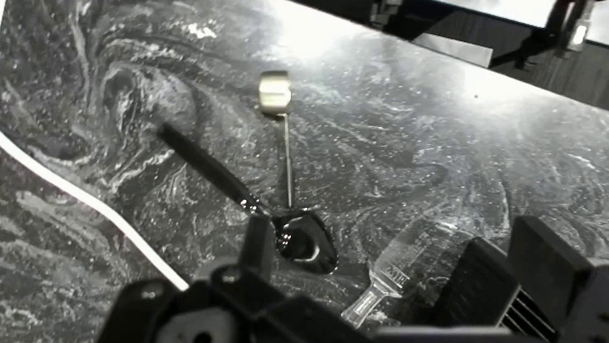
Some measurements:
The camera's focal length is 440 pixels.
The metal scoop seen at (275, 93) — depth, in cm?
41.2 cm.
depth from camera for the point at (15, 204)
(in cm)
47.4 cm.
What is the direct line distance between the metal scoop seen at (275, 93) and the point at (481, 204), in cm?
24.5 cm.
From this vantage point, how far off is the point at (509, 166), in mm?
460 mm.
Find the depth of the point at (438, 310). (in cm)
47.0 cm.
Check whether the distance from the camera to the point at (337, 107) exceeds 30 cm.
Yes.
